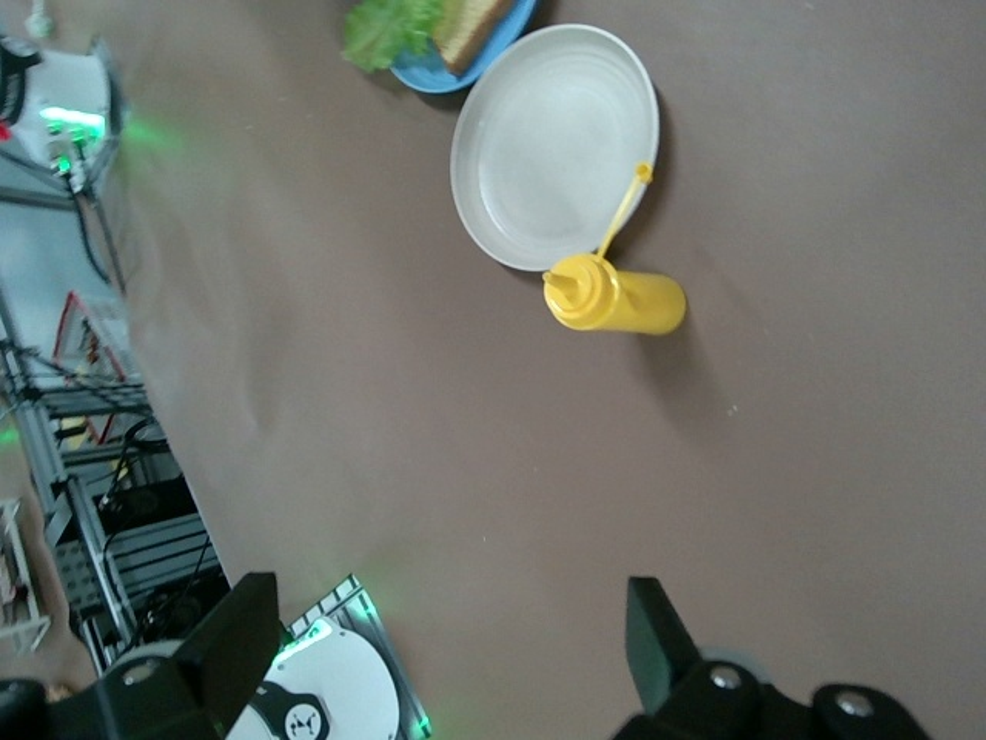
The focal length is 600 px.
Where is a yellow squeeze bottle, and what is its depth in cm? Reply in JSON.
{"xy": [590, 296], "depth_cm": 34.5}
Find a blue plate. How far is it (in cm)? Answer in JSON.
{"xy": [422, 73], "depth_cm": 57.8}
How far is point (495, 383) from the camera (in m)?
0.570
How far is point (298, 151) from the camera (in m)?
0.722
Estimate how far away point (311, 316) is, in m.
0.723
